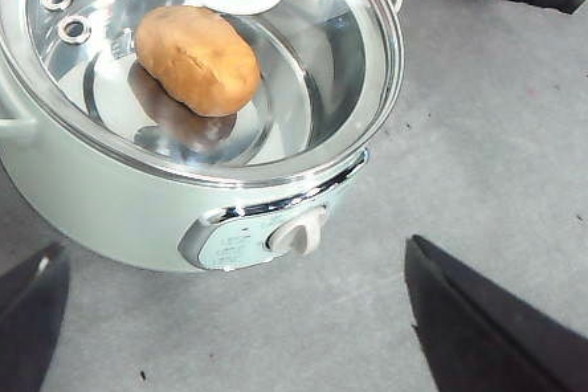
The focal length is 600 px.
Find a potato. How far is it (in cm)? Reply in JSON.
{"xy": [190, 48], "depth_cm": 38.2}
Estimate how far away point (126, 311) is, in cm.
37.8
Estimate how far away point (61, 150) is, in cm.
29.9
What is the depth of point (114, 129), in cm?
40.8
